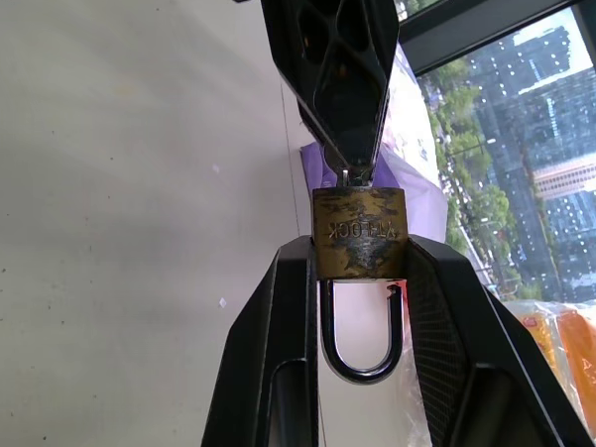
Relative to the camera, the padlock near (361, 233) sits at a depth of 97 millimetres.
From the viewpoint of this photo, the key near (352, 175) is 109 millimetres away.
Of the two, the spot at pixel (378, 129) and the spot at pixel (73, 294), the farther is the spot at pixel (73, 294).
